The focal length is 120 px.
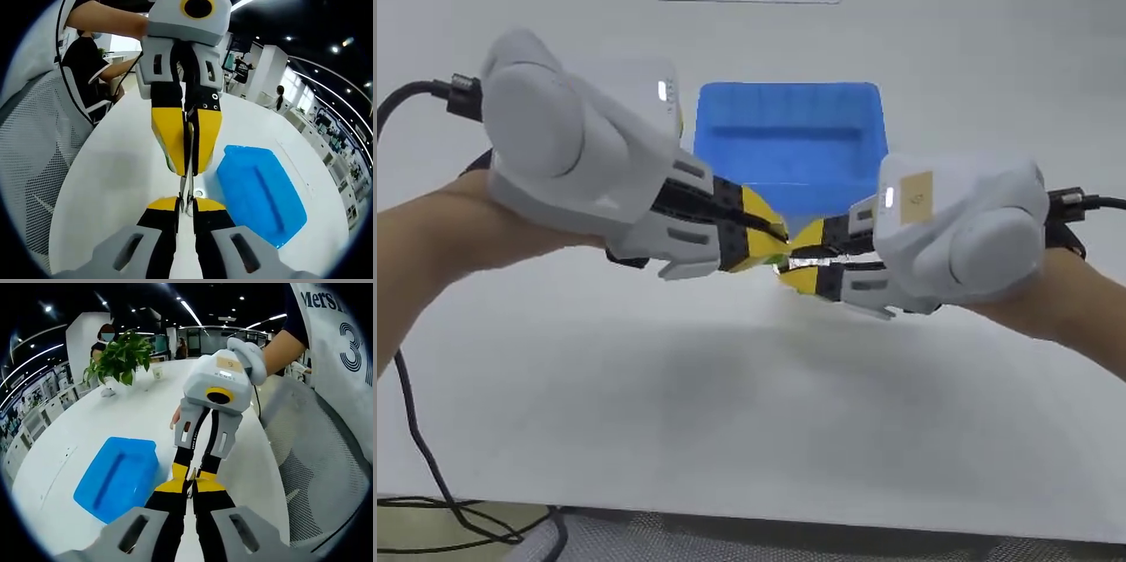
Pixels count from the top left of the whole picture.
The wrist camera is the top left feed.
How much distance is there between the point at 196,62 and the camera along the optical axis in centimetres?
9.6

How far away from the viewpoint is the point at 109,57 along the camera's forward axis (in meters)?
2.154

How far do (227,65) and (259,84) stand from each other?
7.720ft

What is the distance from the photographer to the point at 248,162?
217 millimetres

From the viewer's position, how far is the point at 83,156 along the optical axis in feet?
0.506

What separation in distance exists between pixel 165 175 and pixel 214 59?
0.166 meters

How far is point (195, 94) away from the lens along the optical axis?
0.090 m

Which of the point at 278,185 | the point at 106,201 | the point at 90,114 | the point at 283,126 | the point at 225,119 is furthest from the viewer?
the point at 283,126

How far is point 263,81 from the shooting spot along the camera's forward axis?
9.494ft

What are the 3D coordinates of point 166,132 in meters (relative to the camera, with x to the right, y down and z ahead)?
(-0.014, -0.006, 0.078)

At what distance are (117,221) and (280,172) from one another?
0.270 m

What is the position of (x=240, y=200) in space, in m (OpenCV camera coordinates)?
(0.066, 0.075, 0.134)

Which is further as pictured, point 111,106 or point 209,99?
point 111,106

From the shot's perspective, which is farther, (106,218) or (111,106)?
(111,106)

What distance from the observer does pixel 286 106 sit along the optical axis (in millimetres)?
2130

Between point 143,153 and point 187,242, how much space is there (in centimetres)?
15.5

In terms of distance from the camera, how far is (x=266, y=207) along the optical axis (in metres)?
0.162
